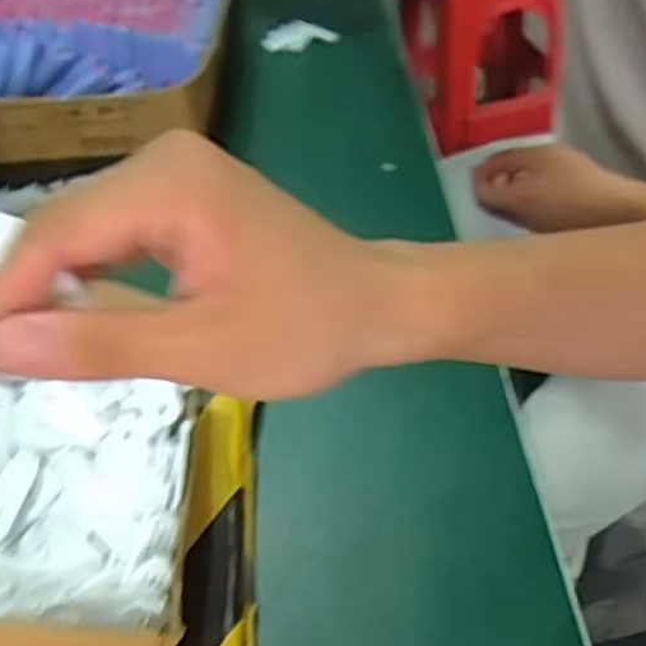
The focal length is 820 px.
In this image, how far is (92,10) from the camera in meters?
0.790

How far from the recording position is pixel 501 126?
2.021 metres

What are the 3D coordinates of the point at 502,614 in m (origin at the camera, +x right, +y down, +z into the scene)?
(0.090, 0.146, 0.383)

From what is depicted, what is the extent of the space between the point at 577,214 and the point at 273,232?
50.8cm

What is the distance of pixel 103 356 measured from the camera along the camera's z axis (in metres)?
0.242

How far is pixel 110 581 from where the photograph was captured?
359 mm

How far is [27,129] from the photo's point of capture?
0.671 m

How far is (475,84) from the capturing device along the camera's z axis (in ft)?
7.583

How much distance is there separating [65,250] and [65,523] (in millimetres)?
189

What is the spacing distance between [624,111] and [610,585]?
57.1cm

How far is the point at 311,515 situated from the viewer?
0.426 m

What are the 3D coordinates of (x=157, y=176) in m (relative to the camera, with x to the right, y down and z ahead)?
(-0.044, -0.039, 0.243)

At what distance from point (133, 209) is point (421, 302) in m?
0.096

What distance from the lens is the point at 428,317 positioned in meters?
0.280

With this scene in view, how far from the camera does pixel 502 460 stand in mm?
435

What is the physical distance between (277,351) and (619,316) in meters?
0.158

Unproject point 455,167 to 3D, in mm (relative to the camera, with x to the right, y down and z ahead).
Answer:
(153, -169, 931)

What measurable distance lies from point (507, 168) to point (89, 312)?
1.778 ft
